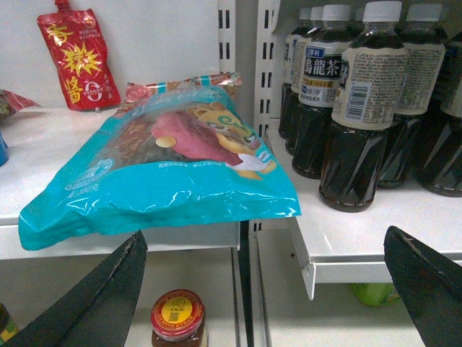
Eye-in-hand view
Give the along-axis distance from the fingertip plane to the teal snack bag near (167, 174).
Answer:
The teal snack bag near (167, 174) is 12.9 centimeters ahead.
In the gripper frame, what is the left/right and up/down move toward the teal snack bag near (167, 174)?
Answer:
To line the gripper up with the teal snack bag near (167, 174) in its own frame, it should move 6.6 centimeters to the left and 4.3 centimeters down.
